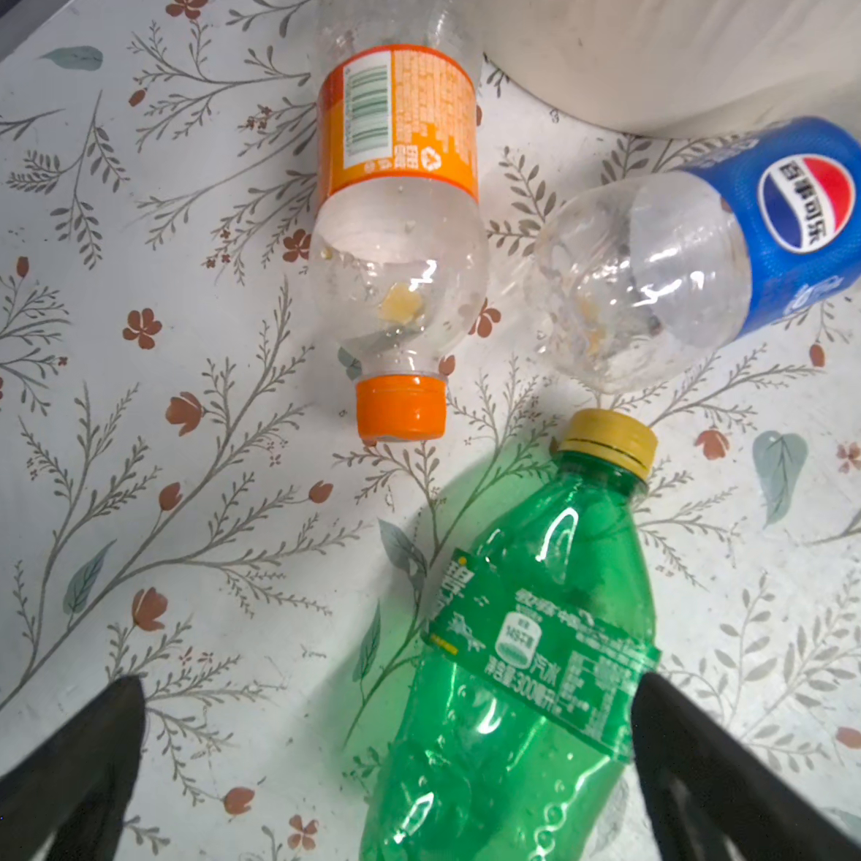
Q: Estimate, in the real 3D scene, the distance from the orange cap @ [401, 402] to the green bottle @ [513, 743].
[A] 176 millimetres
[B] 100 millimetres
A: B
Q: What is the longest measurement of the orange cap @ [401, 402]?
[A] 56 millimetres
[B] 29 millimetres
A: B
